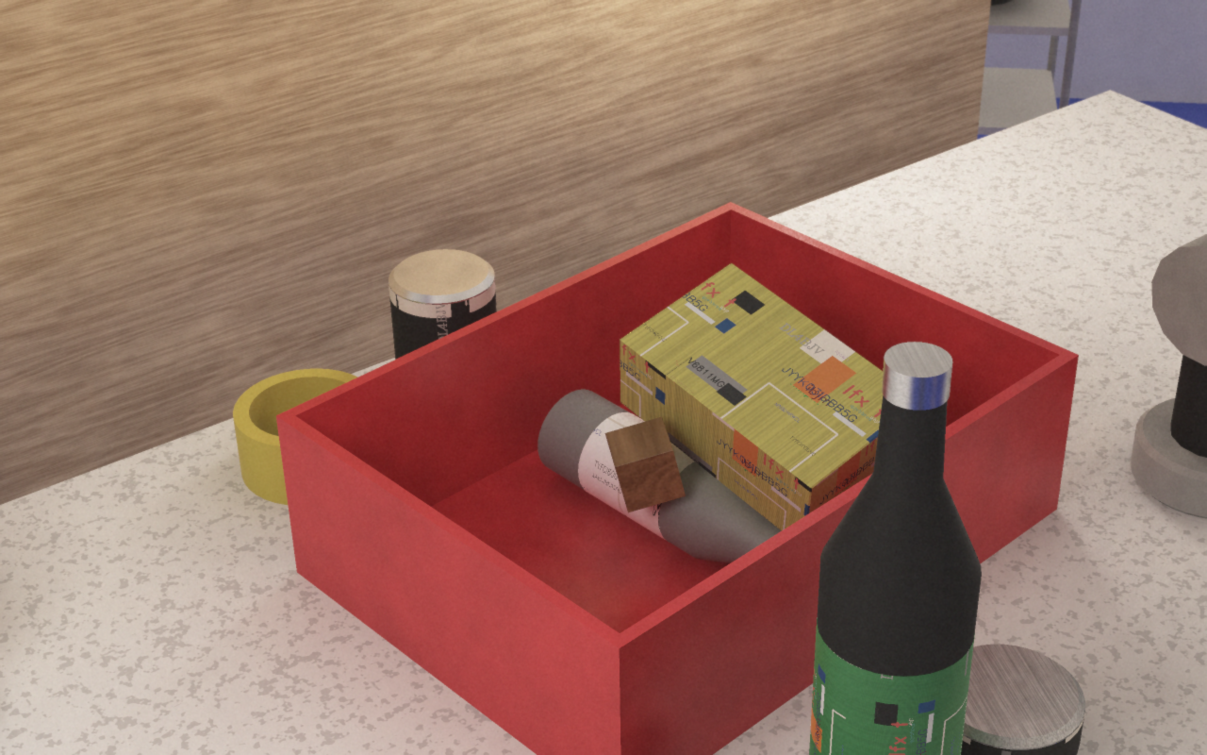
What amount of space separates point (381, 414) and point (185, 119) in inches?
14.55

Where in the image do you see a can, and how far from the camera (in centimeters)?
(1021, 704), 101.7 centimeters

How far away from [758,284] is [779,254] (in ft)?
0.456

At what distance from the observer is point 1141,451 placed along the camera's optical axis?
4.043 ft

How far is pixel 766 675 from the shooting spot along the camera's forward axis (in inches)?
41.14

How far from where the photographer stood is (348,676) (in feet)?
3.604

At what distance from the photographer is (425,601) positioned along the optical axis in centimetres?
106.8

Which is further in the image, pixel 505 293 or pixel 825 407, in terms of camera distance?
pixel 505 293

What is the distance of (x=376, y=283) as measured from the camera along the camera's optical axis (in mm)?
1586

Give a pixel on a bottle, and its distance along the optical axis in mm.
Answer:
[898, 585], 846 mm

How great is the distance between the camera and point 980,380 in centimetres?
122.2

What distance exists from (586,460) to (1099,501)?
344 millimetres

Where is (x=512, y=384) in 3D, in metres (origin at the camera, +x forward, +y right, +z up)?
(1.246, -0.061, -0.005)

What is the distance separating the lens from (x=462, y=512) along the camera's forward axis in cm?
122.9

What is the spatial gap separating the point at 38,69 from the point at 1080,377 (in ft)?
2.582

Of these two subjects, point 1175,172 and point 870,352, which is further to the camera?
point 1175,172

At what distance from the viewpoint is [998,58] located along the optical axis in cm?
405.5

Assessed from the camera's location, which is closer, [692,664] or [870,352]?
[692,664]

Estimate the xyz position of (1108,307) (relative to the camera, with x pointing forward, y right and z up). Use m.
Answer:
(1.449, 0.395, 0.055)
